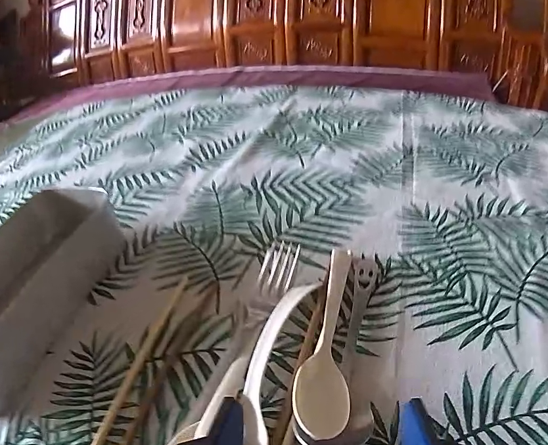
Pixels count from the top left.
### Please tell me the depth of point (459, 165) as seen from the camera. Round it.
around 16 inches

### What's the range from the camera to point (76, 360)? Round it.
around 10 inches

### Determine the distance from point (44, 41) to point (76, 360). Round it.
around 76 inches

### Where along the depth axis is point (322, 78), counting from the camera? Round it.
around 43 inches

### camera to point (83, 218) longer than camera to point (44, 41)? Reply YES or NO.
NO

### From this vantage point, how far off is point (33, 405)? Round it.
around 9 inches

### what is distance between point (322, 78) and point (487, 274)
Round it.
around 37 inches

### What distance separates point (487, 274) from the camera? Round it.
around 11 inches

